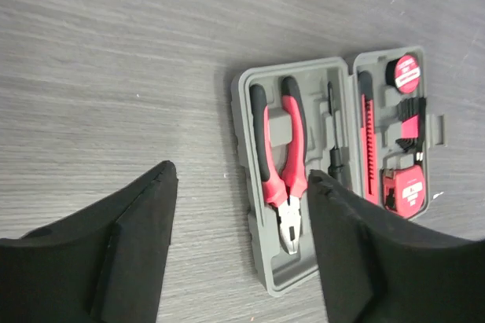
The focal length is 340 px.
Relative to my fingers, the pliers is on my right.
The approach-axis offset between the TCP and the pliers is 0.07m.
